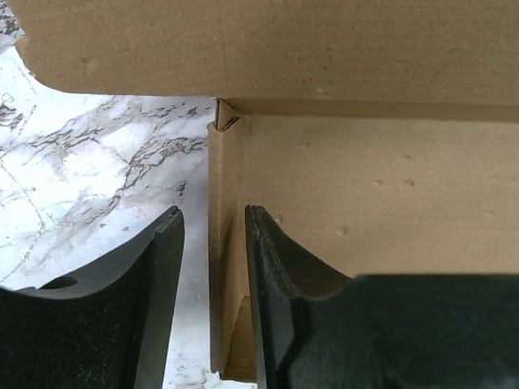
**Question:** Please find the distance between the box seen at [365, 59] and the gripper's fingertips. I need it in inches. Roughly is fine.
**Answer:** 3 inches

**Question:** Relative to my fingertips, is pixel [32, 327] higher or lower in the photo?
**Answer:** lower

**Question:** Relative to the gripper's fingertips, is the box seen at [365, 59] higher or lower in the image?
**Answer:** higher

